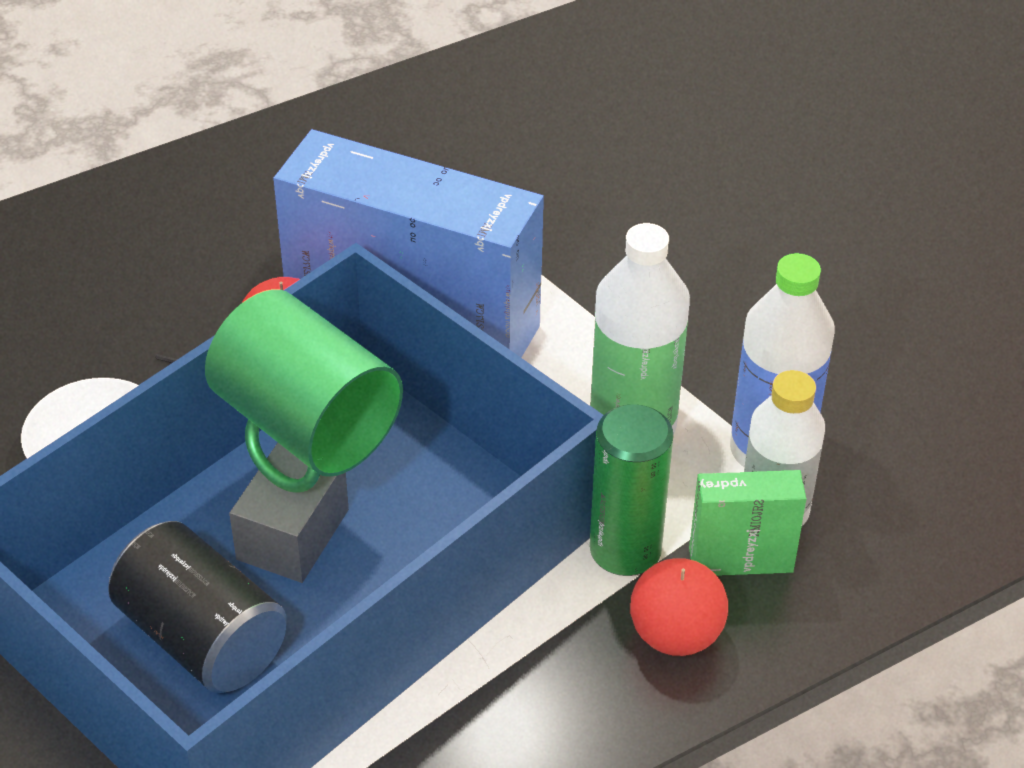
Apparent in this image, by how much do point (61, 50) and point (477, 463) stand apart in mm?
1956

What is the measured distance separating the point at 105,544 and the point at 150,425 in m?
0.10

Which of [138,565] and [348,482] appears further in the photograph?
[348,482]

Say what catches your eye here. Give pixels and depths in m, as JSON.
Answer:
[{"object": "mug", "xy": [297, 384], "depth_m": 1.342}, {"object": "bottle", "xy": [640, 329], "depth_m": 1.425}]

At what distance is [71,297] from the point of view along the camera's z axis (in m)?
1.64

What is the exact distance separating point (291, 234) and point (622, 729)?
0.48m

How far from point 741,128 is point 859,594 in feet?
1.74

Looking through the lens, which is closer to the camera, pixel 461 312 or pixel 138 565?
pixel 138 565

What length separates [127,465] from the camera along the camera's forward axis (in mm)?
1428

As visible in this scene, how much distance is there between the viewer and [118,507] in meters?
1.45

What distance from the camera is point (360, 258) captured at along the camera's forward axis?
1.50 meters

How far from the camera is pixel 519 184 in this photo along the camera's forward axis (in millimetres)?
1738

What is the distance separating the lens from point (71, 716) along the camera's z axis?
134.0 cm

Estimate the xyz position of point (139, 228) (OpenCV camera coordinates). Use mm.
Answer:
(-319, -133, 1694)

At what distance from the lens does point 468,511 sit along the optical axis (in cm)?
147.6

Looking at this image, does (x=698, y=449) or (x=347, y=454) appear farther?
(x=698, y=449)

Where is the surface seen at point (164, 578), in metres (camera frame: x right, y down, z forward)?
(-0.236, 0.132, 1.341)

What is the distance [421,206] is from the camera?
150.2 centimetres
